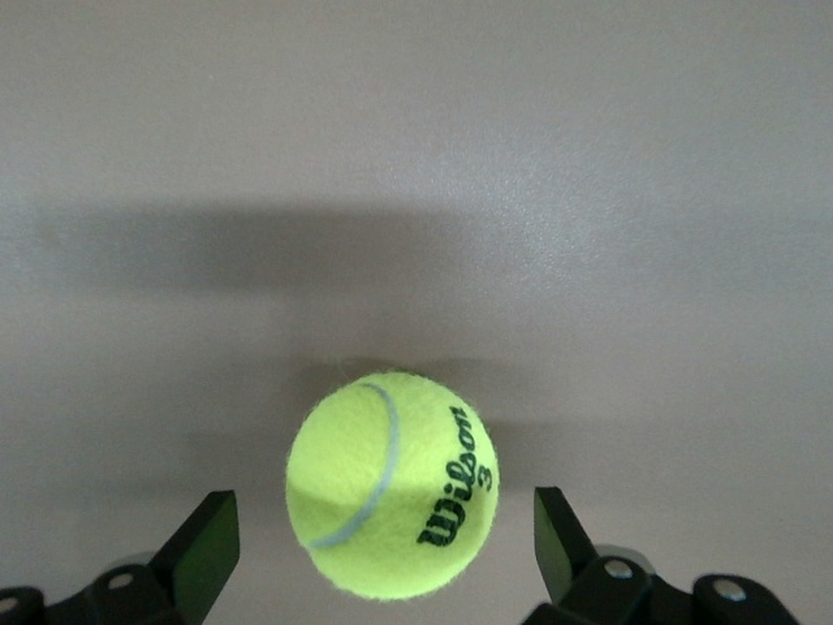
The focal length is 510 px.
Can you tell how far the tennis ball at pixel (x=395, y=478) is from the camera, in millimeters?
139
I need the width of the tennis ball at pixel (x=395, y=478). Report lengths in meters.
0.064
